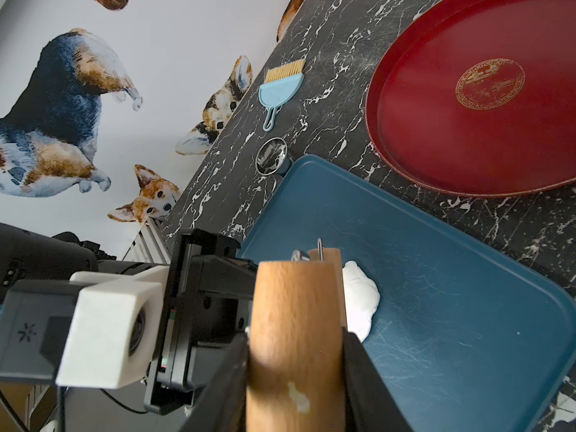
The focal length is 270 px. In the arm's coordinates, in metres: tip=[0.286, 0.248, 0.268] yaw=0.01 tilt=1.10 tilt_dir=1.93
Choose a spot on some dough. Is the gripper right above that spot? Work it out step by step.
Dough: pixel (359, 303)
Spot straight below the gripper: (297, 346)
Error right in the picture ~ -0.069 m (measured parallel to the ground, though from here the point appears right of the landing spot)
Error up in the picture ~ 0.054 m
Picture right, in the arm's axes = (cos(yaw), sin(yaw)) = (cos(0.01), sin(0.01)) = (1.000, 0.010)
Picture up, in the arm's axes = (-sin(yaw), cos(yaw)) = (-0.010, 1.000)
Move = error right * picture right + error up * picture up = -0.069 * (1.000, 0.010) + 0.054 * (-0.010, 1.000) = (-0.070, 0.053) m
Goal = tip + move = (0.286, 0.248) + (-0.070, 0.053) = (0.216, 0.301) m
Length of the move = sqrt((-0.070)**2 + 0.053**2) = 0.088 m
Lined up (within 0.02 m)? 0.088 >= 0.02, so no
